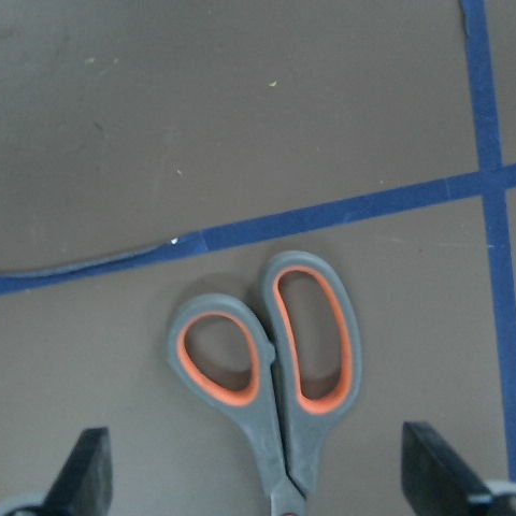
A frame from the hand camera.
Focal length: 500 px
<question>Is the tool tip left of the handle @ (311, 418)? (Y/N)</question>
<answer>Y.</answer>
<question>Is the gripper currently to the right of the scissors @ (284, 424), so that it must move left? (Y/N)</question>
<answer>N.</answer>
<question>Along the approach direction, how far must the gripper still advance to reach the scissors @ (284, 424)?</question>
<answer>Approx. 5.6 cm.</answer>
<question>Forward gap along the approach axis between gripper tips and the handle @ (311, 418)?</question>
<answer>Approx. 5.4 cm.</answer>
